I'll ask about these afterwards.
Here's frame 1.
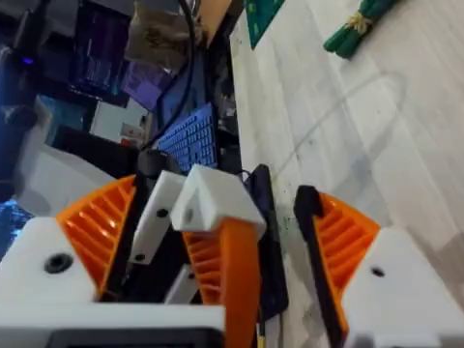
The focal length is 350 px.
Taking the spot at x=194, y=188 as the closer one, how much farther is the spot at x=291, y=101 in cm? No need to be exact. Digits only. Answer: 29
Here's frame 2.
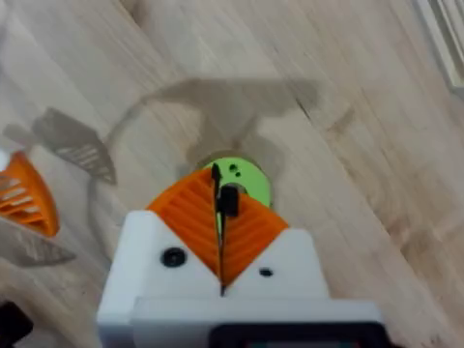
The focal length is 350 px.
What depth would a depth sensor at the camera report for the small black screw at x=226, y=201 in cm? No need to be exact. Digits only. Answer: 18
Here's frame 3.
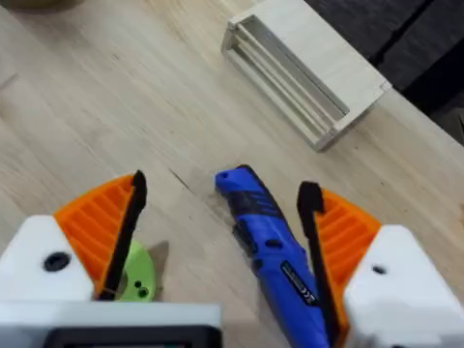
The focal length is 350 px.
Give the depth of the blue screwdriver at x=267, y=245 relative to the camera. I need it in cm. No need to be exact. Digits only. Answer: 35
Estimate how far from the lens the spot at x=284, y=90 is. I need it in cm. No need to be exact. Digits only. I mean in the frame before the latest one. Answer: 39
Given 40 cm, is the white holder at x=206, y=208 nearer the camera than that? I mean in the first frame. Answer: yes
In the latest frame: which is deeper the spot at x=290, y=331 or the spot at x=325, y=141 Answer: spot at x=325, y=141
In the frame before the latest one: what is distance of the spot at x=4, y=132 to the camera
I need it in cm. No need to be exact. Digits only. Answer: 36
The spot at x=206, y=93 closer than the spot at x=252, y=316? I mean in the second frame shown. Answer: no
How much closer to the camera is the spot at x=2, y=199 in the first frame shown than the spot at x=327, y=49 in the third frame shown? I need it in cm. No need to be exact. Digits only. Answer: 18
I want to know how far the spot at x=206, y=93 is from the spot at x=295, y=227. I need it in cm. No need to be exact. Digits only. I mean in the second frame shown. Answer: 19
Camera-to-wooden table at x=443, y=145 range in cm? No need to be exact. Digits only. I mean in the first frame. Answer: 27
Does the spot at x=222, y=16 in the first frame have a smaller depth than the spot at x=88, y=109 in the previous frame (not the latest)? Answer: no
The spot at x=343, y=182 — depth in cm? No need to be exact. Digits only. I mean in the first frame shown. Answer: 35
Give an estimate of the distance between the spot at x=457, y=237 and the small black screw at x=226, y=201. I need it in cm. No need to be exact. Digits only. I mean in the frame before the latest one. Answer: 41
